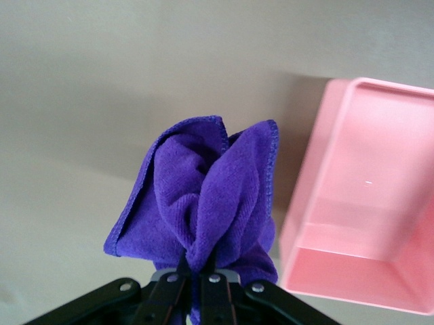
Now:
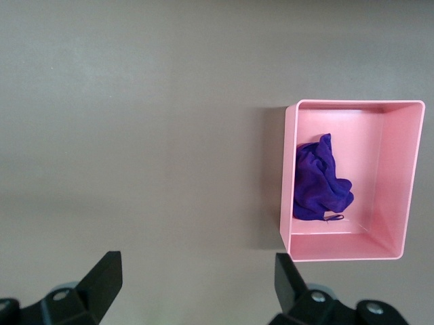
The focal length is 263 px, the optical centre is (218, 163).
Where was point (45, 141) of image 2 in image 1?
out of view
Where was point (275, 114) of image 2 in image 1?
[310, 85]
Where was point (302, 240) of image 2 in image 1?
[306, 257]
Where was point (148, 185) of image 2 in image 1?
[119, 155]
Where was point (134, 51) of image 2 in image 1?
out of view
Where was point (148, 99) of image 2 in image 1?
[124, 33]
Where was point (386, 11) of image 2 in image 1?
out of view
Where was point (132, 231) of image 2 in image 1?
[96, 206]
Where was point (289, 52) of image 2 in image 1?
out of view
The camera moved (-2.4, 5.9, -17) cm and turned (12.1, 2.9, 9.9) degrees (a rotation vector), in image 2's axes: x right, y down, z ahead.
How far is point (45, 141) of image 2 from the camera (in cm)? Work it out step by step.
In image 1: out of view, so can't triangulate
Depth by eye: about 56.6 cm
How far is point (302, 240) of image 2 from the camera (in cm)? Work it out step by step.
In image 1: (306, 257)
Lens distortion: small
Without the rotation = (306, 257) rotated by (-12.1, -2.9, -9.9) degrees = (320, 305)
Shift in y = 305 - 240 = 65 px
Pixels from centre = 305 - 163 = 142 px
Depth = (focal length * move down - pixels from centre * move ahead) / shift = (263 * 5.9 - 142 * (-17)) / 65 = (1551.7 - (-2414)) / 65 = 3965.7 / 65 = 61.0 cm
